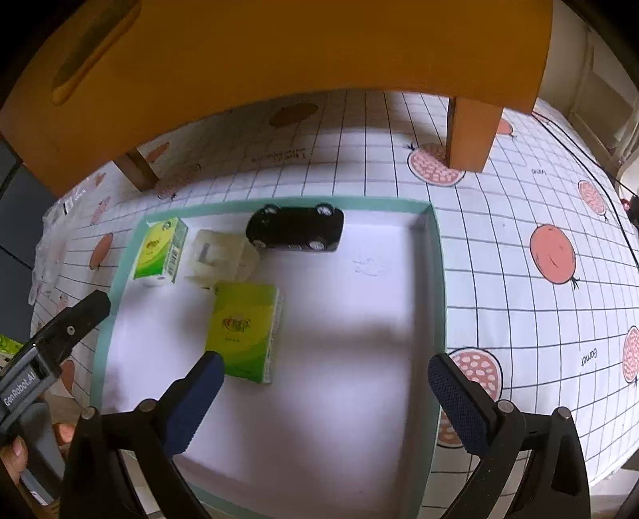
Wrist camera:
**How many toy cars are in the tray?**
There is one toy car.

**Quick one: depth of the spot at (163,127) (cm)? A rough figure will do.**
~9 cm

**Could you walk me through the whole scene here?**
A shallow white tray with a pale green rim sits on a white cloth with a dark grid and reddish fruit drawings. Inside it are a black toy car, a pale translucent object and two green and yellow boxes. Dark gripper jaws reach in from the bottom, and an orange-brown wooden piece with legs stands over the top of the view.

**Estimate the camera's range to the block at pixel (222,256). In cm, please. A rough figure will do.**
~17 cm

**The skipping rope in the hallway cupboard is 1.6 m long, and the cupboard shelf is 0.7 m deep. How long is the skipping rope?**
1.6 m

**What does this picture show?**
It shows a gripper's view of a few small items in a white tray on a patterned cloth.

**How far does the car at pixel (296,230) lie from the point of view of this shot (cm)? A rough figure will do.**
~17 cm

